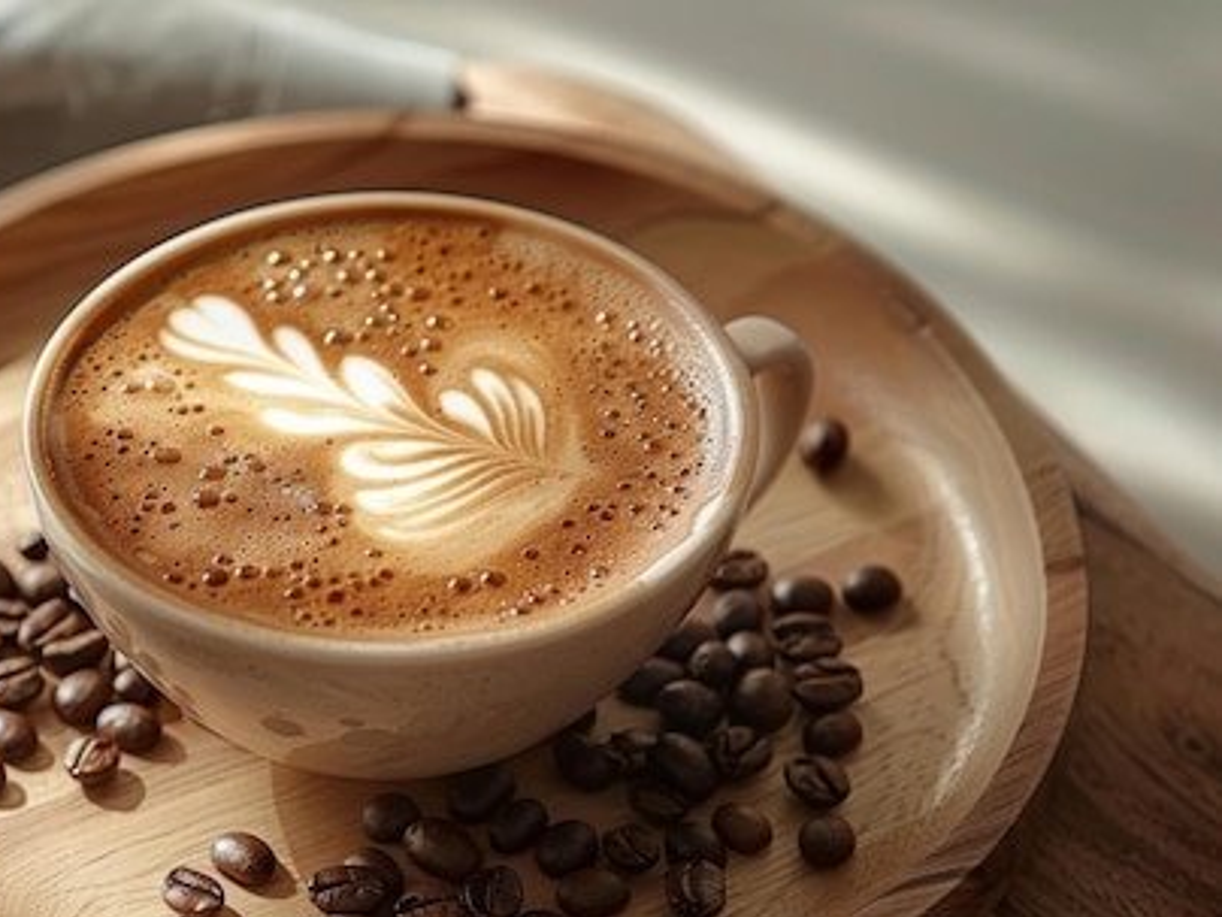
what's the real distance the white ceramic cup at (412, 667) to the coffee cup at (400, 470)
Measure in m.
0.048 m.

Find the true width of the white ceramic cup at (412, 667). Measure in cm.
10.7 cm.

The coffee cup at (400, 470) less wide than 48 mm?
No.

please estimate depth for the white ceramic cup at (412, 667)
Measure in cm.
54.8 cm.

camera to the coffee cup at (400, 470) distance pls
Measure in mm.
585 mm.

